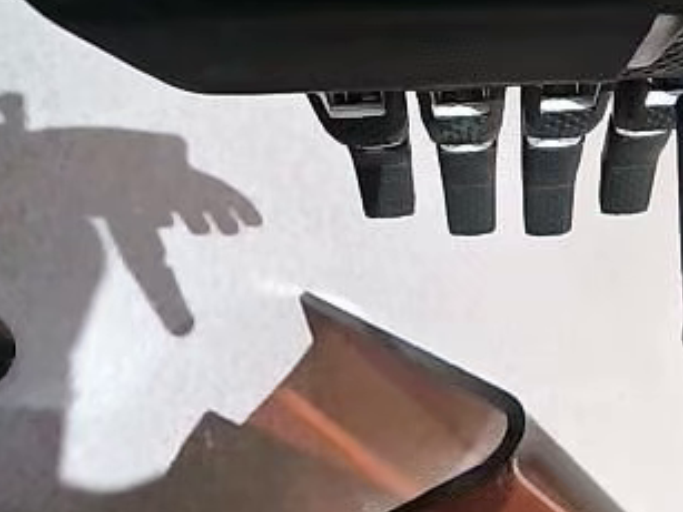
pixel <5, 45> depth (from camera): 21.5 inches
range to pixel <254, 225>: 24.3 inches
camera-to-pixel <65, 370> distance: 22.0 inches
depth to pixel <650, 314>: 32.8 inches
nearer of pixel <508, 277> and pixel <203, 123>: Pixel <203, 123>
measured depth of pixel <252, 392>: 24.3 inches
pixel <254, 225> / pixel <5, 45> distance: 7.9 inches
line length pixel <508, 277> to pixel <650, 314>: 9.2 inches
